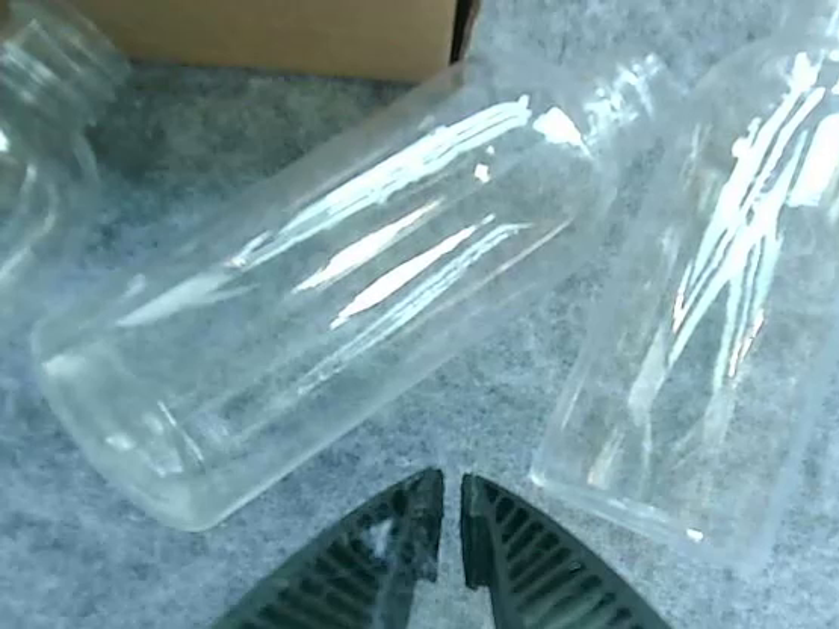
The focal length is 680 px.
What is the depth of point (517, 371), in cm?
13.8
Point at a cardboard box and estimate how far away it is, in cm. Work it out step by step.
Position in the image: (257, 30)
Opposite edges: (114, 41), (467, 41)
Size in the image = 467 - 114 = 353 px
Real size ≈ 6.7 cm
Distance = focal length * real size / size in the image = 680 * 6.7 / 353 = 12.9 cm
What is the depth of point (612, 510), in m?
0.138
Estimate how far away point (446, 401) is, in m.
0.136
